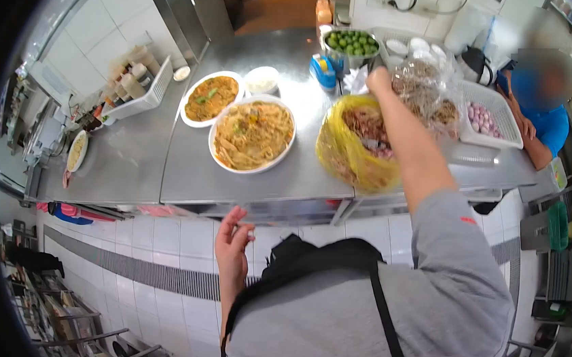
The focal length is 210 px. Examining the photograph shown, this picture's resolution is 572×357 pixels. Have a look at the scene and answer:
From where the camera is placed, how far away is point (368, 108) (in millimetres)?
437

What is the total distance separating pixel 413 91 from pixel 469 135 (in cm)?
25.1

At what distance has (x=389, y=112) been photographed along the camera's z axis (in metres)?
0.346

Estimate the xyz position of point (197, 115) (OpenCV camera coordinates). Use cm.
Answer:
(-28.4, -19.9, 60.1)

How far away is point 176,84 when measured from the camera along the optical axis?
0.708 m

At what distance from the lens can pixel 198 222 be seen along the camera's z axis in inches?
59.19

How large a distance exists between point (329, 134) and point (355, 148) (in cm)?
7.2

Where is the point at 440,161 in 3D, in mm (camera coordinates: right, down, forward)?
(213, -26, 231)

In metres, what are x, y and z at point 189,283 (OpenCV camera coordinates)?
(-0.759, 0.783, 1.330)

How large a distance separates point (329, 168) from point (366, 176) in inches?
3.54

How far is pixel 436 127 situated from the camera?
1.334 feet

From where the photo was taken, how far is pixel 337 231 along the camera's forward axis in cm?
130.4

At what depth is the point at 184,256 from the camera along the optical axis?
1.377m

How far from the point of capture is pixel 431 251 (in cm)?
16.4

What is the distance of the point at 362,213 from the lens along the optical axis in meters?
1.103
